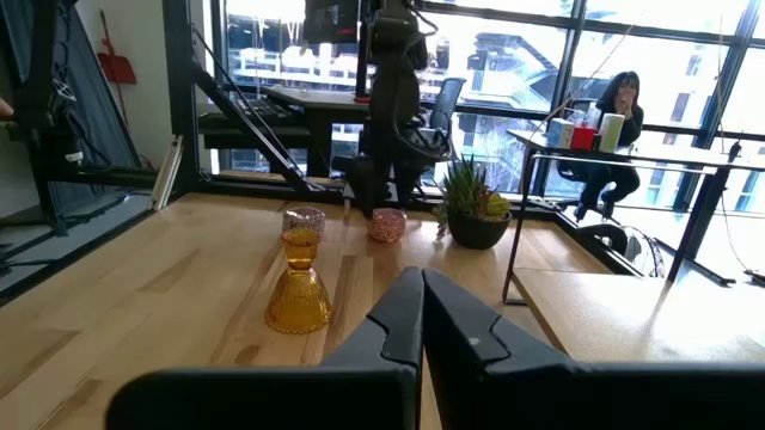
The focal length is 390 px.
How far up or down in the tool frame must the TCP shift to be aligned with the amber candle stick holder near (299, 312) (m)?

Shift 0.168 meters down.

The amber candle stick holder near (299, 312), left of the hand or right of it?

Looks like left.

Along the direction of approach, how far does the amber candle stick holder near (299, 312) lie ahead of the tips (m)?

I'd say 0.230 meters.

